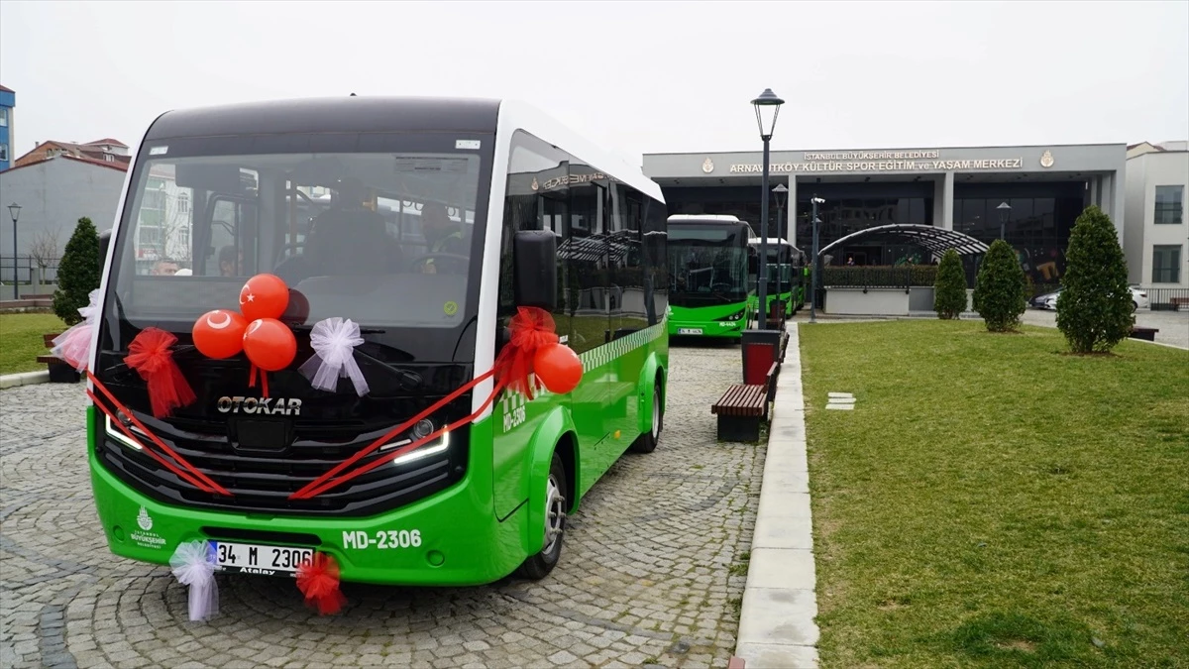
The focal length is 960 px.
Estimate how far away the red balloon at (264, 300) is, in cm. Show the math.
Opposite edges: (238, 298), (289, 298)
True span ≈ 24.3 cm
Span in the image = 289 − 238 = 51 px
Depth = focal length × true span ÷ span in the image = 960 × 24.3 ÷ 51 = 457.4 cm
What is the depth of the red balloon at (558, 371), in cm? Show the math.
Opposite edges: (558, 343), (558, 394)
True span ≈ 27.5 cm
Span in the image = 394 − 343 = 51 px
Depth = focal length × true span ÷ span in the image = 960 × 27.5 ÷ 51 = 517.6 cm
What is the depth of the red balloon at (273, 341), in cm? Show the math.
Opposite edges: (243, 344), (297, 344)
True span ≈ 25.0 cm
Span in the image = 297 − 243 = 54 px
Depth = focal length × true span ÷ span in the image = 960 × 25.0 ÷ 54 = 444.4 cm
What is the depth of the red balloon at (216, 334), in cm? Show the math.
Opposite edges: (191, 331), (244, 331)
True span ≈ 24.9 cm
Span in the image = 244 − 191 = 53 px
Depth = focal length × true span ÷ span in the image = 960 × 24.9 ÷ 53 = 451.0 cm
